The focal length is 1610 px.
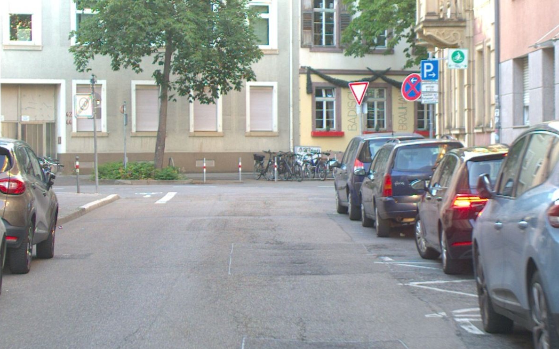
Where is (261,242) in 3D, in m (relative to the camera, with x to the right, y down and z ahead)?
(-0.26, 1.00, 23.77)

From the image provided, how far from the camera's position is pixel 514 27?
35.6 meters

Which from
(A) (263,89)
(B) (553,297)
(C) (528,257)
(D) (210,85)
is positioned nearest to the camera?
(B) (553,297)

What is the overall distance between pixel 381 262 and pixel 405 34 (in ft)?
152

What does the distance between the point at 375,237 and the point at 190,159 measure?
138 feet

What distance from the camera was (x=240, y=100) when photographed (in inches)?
2657

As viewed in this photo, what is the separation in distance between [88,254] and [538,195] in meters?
12.0

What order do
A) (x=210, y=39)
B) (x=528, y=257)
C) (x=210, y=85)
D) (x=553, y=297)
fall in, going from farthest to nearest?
(x=210, y=85)
(x=210, y=39)
(x=528, y=257)
(x=553, y=297)

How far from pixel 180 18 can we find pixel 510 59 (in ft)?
76.6

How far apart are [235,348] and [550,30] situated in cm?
2068

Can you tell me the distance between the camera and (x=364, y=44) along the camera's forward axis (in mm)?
69515

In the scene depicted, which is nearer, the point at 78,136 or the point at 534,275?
the point at 534,275

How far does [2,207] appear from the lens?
15307 millimetres

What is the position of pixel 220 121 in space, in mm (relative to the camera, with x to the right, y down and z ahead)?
(-2475, -2216, 67336)

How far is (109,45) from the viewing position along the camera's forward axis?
5962 centimetres

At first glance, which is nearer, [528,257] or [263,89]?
[528,257]

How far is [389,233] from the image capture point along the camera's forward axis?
87.5ft

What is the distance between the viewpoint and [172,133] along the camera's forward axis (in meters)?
66.3

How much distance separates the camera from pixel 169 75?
66256 mm

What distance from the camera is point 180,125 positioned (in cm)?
6036

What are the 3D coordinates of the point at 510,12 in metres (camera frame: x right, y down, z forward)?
(5.17, -3.60, 36.21)

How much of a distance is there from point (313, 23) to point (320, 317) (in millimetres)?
55438

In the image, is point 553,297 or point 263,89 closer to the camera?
point 553,297
